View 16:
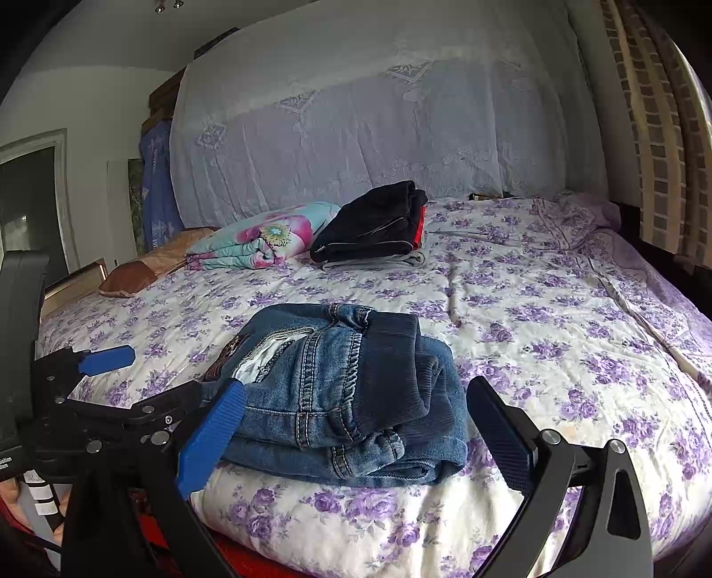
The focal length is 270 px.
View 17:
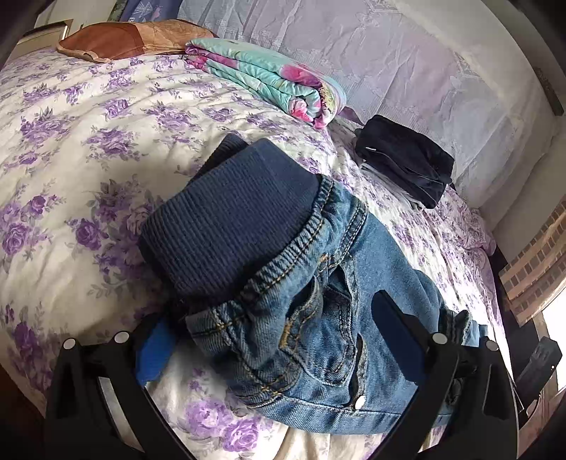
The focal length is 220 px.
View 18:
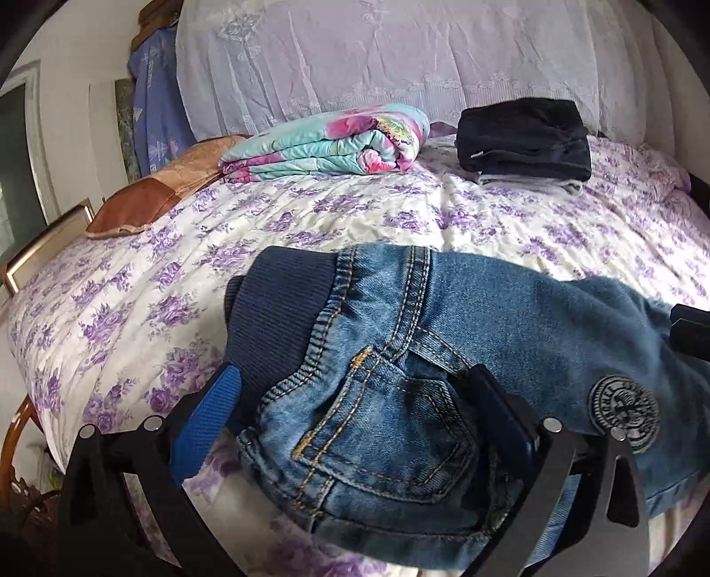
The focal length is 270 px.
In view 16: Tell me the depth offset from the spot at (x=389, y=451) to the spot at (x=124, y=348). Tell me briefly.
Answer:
Roughly 0.026 metres farther from the camera.
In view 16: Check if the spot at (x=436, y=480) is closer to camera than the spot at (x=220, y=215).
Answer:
yes
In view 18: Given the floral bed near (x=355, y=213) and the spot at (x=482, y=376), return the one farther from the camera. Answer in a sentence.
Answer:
The floral bed near (x=355, y=213) is deeper.
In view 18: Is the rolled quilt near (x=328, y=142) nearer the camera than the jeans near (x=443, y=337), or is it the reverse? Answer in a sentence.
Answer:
The jeans are closest.
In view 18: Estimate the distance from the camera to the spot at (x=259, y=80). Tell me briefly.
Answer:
About 0.701 metres.
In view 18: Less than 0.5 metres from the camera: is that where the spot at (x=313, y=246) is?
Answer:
yes
